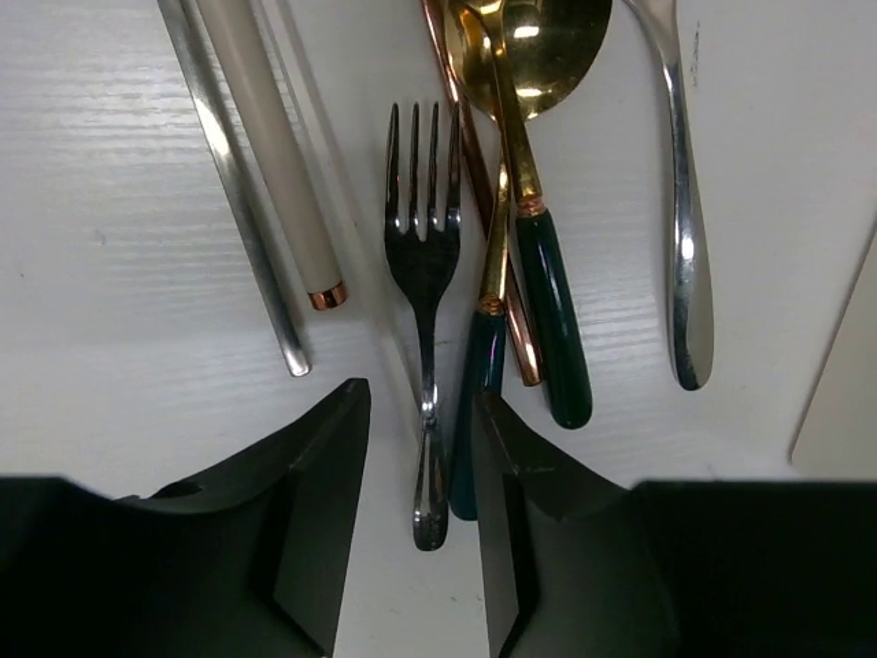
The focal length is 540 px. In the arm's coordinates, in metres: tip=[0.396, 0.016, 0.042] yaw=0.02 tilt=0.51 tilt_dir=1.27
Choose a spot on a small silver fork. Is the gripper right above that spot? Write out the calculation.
Small silver fork: at (421, 263)
Where the gripper would land: (404, 351)
Offset right in the picture ≈ 0.005 m
Offset up in the picture ≈ 0.031 m
Picture right, in the arm's axes = (cos(yaw), sin(yaw)) = (cos(0.02), sin(0.02)) = (1.000, 0.020)
Picture up, in the arm's axes = (-sin(yaw), cos(yaw)) = (-0.020, 1.000)
Move = offset right * picture right + offset up * picture up = 0.005 * (1.000, 0.020) + 0.031 * (-0.020, 1.000) = (0.004, 0.031) m
New position = tip + move = (0.396, 0.016) + (0.004, 0.031) = (0.400, 0.047) m
Distance to move = sqrt(0.004^2 + 0.031^2) = 0.031 m
Lined up (within 0.02 m)? 0.031 >= 0.02, so no
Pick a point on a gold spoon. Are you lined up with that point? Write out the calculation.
Gold spoon: at (518, 54)
Where the gripper would land: (404, 351)
Offset right in the picture ≈ 0.030 m
Offset up in the picture ≈ 0.086 m
Picture right, in the arm's axes = (cos(yaw), sin(yaw)) = (cos(0.02), sin(0.02)) = (1.000, 0.020)
Picture up, in the arm's axes = (-sin(yaw), cos(yaw)) = (-0.020, 1.000)
Move = offset right * picture right + offset up * picture up = 0.030 * (1.000, 0.020) + 0.086 * (-0.020, 1.000) = (0.028, 0.087) m
New position = tip + move = (0.396, 0.016) + (0.028, 0.087) = (0.424, 0.103) m
Distance to move = sqrt(0.028^2 + 0.087^2) = 0.091 m
Lined up (within 0.02 m)? 0.091 >= 0.02, so no
